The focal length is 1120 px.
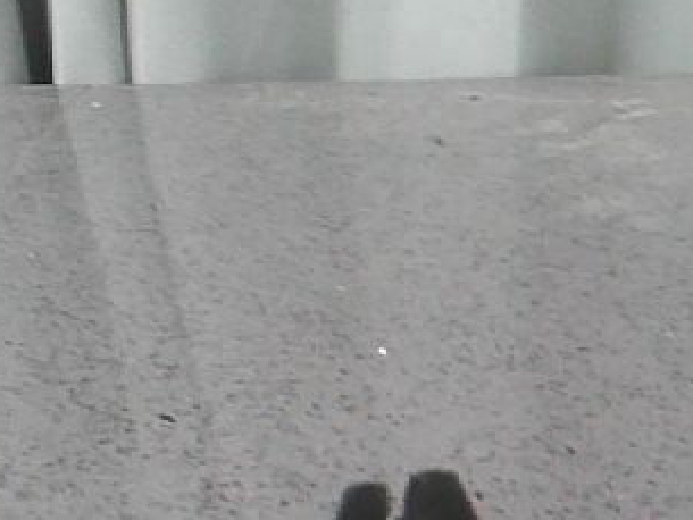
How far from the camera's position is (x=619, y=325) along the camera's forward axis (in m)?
0.377

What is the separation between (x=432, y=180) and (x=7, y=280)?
0.189 meters

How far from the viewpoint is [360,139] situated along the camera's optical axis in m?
0.563

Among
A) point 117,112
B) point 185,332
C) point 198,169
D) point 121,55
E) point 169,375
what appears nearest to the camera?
point 169,375

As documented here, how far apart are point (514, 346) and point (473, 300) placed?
36 mm

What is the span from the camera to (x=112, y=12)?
0.655 metres

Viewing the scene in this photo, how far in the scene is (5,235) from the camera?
0.471 metres

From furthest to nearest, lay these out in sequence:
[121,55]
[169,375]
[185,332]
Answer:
[121,55] → [185,332] → [169,375]

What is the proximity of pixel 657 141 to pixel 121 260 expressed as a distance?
26.6 cm

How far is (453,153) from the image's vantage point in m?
0.541

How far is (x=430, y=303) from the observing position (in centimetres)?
39.9

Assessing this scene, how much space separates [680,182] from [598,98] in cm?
13.1

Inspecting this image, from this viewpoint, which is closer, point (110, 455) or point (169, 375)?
point (110, 455)

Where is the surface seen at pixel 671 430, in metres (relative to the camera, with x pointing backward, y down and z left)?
(-0.320, 0.049, -0.094)

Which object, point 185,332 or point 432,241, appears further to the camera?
point 432,241

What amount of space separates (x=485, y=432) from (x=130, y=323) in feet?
0.455

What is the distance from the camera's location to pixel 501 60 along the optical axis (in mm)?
656

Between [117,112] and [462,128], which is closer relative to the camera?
[462,128]

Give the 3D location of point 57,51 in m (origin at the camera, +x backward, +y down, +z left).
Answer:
(-0.666, -0.122, 0.169)

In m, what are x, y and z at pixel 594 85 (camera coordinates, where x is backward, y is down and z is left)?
(-0.633, -0.100, -0.141)

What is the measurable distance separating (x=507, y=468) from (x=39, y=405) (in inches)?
5.72

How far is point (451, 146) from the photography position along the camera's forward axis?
1.797 ft

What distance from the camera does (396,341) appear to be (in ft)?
1.229
